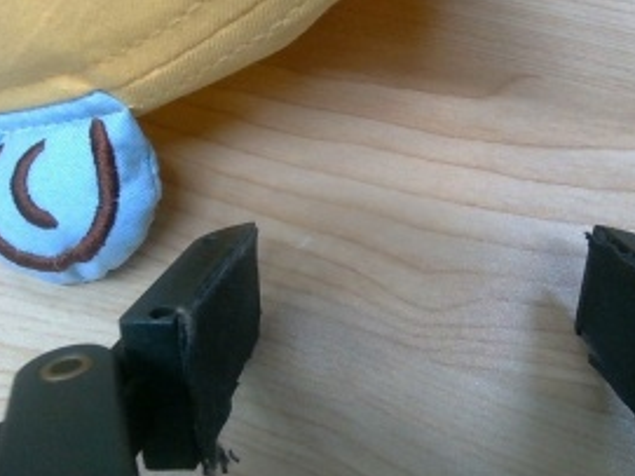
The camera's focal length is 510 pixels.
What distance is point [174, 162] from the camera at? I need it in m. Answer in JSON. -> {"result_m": 0.132}
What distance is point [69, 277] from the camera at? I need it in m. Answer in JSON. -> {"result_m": 0.113}
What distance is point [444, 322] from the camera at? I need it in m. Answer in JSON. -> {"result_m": 0.105}
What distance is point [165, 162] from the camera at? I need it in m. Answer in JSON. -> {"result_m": 0.132}
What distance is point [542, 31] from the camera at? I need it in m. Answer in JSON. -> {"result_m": 0.145}
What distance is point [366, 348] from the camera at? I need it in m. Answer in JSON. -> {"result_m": 0.104}
